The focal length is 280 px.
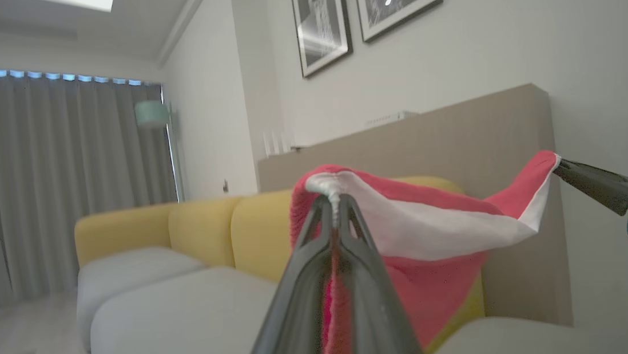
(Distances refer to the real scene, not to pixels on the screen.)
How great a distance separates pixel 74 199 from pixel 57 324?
52.06 inches

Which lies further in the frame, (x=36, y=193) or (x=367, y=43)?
(x=36, y=193)

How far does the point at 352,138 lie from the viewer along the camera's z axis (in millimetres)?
1200

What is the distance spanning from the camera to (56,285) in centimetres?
252.8

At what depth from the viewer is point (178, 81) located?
284.8cm

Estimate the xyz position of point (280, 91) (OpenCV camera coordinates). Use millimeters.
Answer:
(-234, -601, 2004)

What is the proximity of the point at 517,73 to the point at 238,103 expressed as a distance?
1.583m

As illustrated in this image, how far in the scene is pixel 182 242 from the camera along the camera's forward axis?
2.090m

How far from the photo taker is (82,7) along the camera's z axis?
2.276 meters

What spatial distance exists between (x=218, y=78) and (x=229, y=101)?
0.796 ft

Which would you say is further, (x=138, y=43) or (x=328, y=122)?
(x=138, y=43)

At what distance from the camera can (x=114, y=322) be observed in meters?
0.906

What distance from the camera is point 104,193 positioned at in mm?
2859

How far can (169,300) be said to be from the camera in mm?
981

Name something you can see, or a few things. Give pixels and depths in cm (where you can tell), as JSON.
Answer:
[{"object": "grey-seated yellow sofa", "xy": [183, 305], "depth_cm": 91.5}, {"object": "white band", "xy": [430, 231]}]

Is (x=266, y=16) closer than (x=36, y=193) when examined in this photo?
Yes

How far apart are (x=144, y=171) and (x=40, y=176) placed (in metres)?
0.832

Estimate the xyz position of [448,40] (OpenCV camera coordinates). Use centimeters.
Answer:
(55.3, -56.5, 111.5)
